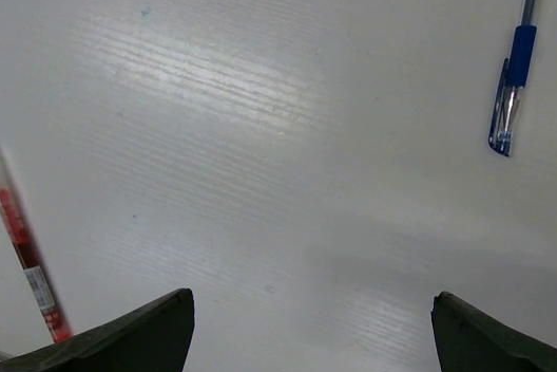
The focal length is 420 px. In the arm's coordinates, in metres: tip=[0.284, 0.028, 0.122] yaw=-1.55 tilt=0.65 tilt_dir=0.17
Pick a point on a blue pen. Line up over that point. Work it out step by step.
Blue pen: pixel (516, 64)
Where the gripper would land: (340, 237)
Offset right in the image ≈ 0.093 m
Offset up in the image ≈ 0.096 m
Image right, in the arm's axes = (cos(yaw), sin(yaw)) = (cos(-1.55), sin(-1.55)) = (0.021, -1.000)
Image up, in the arm's axes = (-sin(yaw), cos(yaw)) = (1.000, 0.021)
Move = offset right × image right + offset up × image up = 0.093 × (0.021, -1.000) + 0.096 × (1.000, 0.021) = (0.098, -0.091) m
New position = tip + move = (0.284, 0.028) + (0.098, -0.091) = (0.382, -0.063) m
Distance to move = √(0.098² + (-0.091)²) = 0.134 m
Lined up before the move (within 0.02 m)? 0.134 ≥ 0.02, so no
